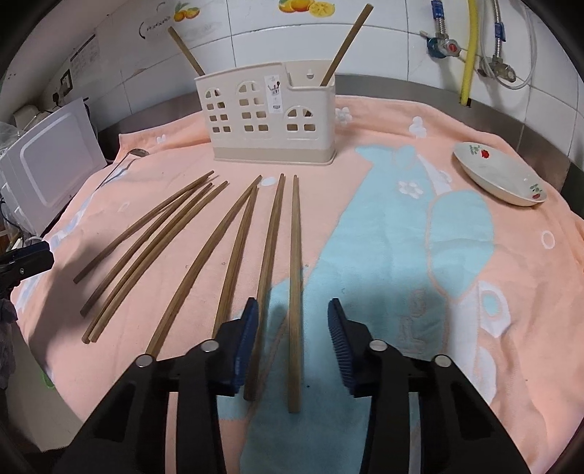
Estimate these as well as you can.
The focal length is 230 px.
> Need depth of pixel (460, 265) from the camera. (in centimeters)
The camera is 15.1 centimetres from pixel (460, 265).
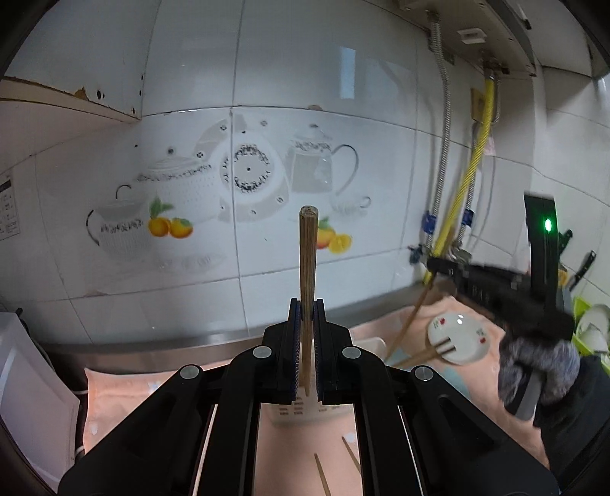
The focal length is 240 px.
> Need depth of pixel (296, 126) from the camera. (in centimeters)
The camera is 29.7 centimetres from pixel (296, 126).
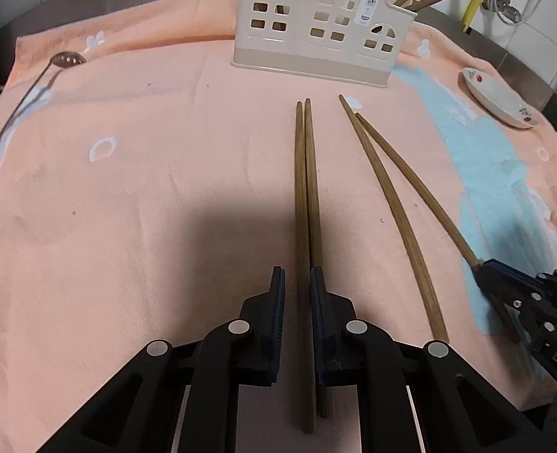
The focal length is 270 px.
> Need depth of pixel (150, 118) from the camera. (in centimeters)
The camera is 18.7 centimetres from pixel (150, 118).
